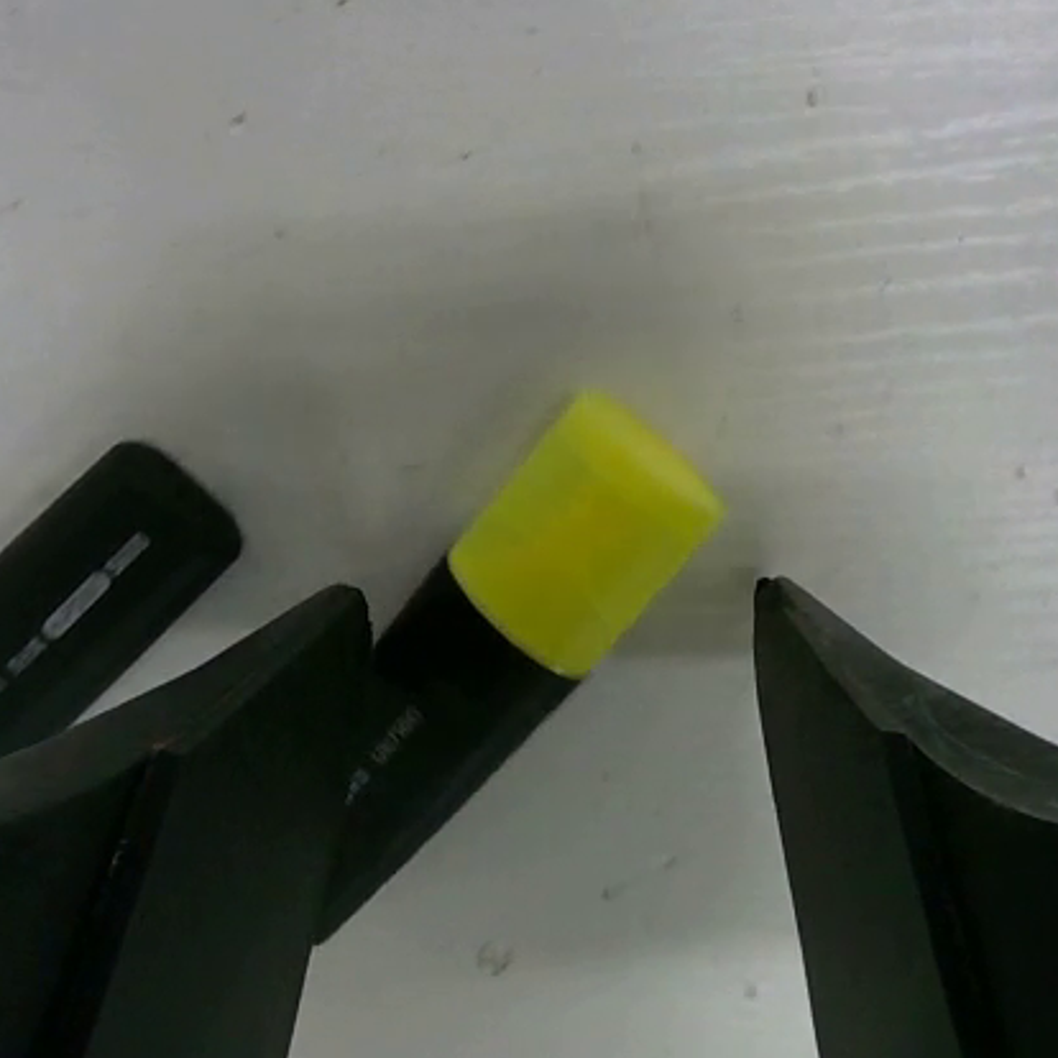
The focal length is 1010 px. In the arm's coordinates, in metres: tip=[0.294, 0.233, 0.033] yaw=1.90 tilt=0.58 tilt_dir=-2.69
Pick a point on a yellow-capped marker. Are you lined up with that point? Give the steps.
Yellow-capped marker: pixel (581, 530)
Spot straight below the gripper: (560, 603)
Gap right in the image ≈ 0.004 m
Gap up in the image ≈ 0.015 m
Image right, in the arm's axes = (cos(yaw), sin(yaw)) = (cos(1.90), sin(1.90)) = (-0.323, 0.946)
Image up, in the arm's axes = (-sin(yaw), cos(yaw)) = (-0.946, -0.323)
Move = gap right × image right + gap up × image up = 0.004 × (-0.323, 0.946) + 0.015 × (-0.946, -0.323) = (-0.015, -0.001) m
Target = tip + move = (0.294, 0.233) + (-0.015, -0.001) = (0.279, 0.232) m
Length of the move = √((-0.015)² + (-0.001)²) = 0.015 m
Lined up (within 0.02 m)? 0.015 < 0.02, so yes
